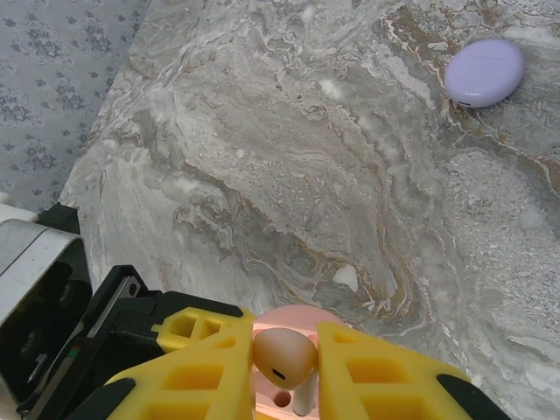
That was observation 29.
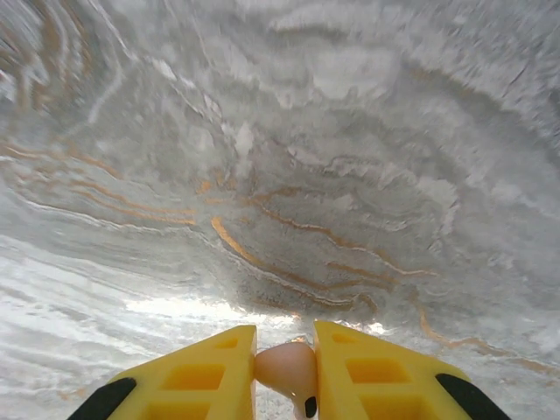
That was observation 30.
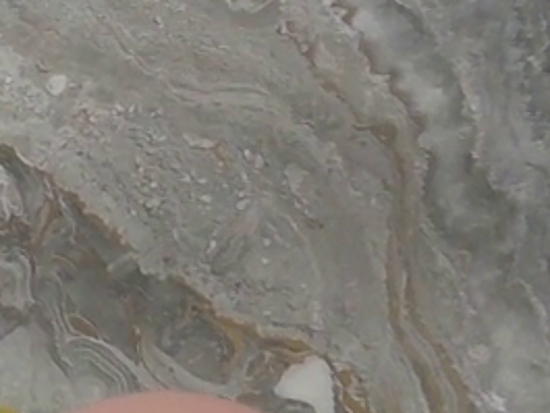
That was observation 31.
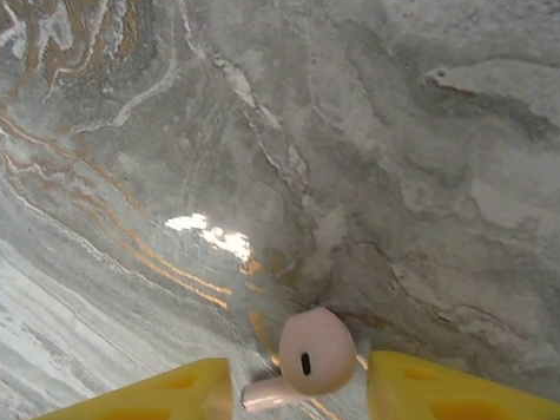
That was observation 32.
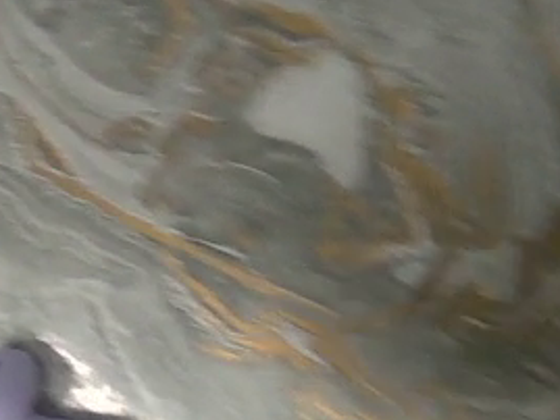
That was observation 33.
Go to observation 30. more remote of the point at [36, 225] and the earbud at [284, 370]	point at [36, 225]
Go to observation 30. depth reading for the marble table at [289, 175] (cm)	11
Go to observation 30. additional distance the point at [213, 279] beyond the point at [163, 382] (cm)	5
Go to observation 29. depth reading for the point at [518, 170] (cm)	22
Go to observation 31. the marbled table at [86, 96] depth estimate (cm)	35
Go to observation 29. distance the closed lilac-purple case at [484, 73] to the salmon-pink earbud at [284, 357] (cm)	25
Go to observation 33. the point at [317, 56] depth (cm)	13
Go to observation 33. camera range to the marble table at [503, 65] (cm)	13
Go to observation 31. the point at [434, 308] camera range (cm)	27
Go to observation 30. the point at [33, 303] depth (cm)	12
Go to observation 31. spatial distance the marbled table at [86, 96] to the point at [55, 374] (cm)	12
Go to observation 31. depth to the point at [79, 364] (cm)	30
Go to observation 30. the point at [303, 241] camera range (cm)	11
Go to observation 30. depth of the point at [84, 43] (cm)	10
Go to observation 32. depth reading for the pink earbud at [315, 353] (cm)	9
